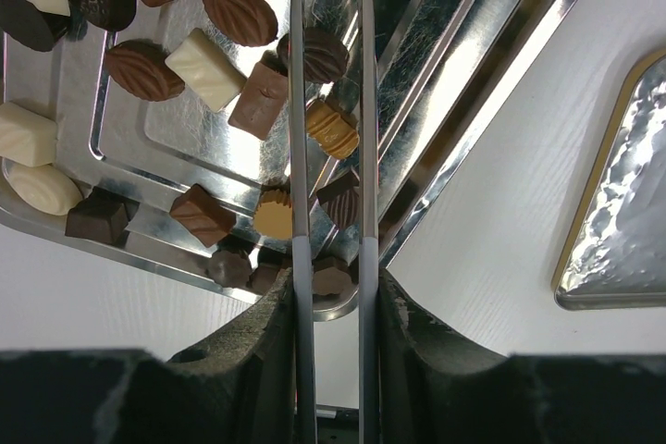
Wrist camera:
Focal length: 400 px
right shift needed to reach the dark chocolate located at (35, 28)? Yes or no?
No
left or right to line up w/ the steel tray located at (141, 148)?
Left
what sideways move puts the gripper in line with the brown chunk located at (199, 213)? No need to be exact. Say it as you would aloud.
Left: eight centimetres
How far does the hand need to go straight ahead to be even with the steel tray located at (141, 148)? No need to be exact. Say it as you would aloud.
Ten centimetres
